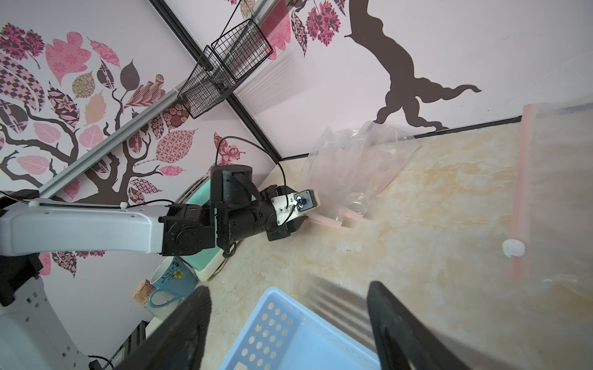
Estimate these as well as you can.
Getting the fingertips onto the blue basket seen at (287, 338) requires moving 0 cm left, 26 cm down and 12 cm forward.
